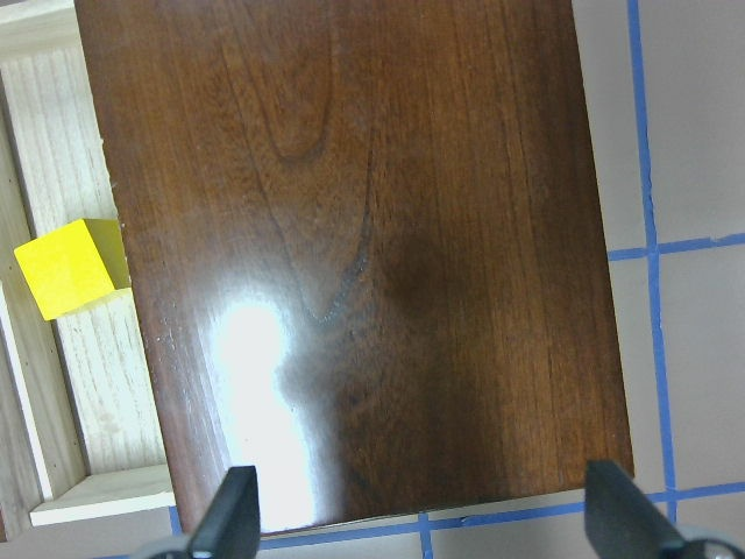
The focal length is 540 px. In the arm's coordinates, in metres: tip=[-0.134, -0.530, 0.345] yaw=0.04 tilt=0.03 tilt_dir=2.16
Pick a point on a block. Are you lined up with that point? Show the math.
Block: pixel (73, 264)
Spot straight below the gripper: (402, 367)
Gap right in the picture ≈ -0.214 m
Gap up in the picture ≈ 0.055 m
Picture right, in the arm's axes = (cos(yaw), sin(yaw)) = (cos(0.04), sin(0.04)) = (0.999, 0.040)
Picture up, in the arm's axes = (-sin(yaw), cos(yaw)) = (-0.040, 0.999)
Move = gap right × picture right + gap up × picture up = -0.214 × (0.999, 0.040) + 0.055 × (-0.040, 0.999) = (-0.216, 0.046) m
Target = tip + move = (-0.134, -0.530) + (-0.216, 0.046) = (-0.350, -0.484) m
Distance to move = √((-0.216)² + 0.046²) = 0.221 m
Lined up (within 0.02 m)? 0.221 ≥ 0.02, so no
